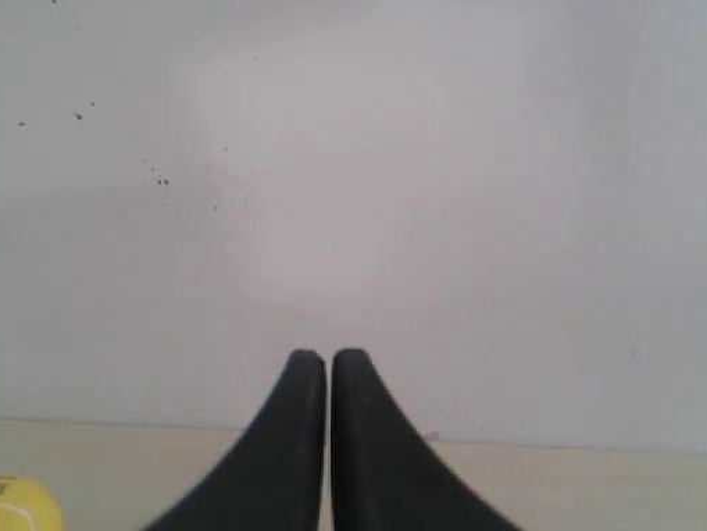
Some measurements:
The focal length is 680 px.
Operator: Give the depth of the point at <560, 503> relative to the camera. Measure in meters. Leave out the unit.
Robot: 0.625
Operator: How far apart are the point at <449, 136> and the point at <145, 437> in real space, point to point, in meters? Leave out the unit.
Robot: 0.537
Operator: What depth does the camera see the point at <613, 403> at, in meters? Leave out the unit.
Robot: 0.685
Operator: Is it the point at <645, 131> or the point at <145, 437> that's farther from the camera?
Robot: point at <145, 437>
Operator: what depth is the point at <449, 136> at
Measure in meters. Leave out the unit.
Robot: 0.650
Operator: Does the point at <209, 61> lie beyond 0.5 m of the camera?
Robot: yes
Operator: The point at <420, 182> — depth, in meters? Leave out the unit.
Robot: 0.673
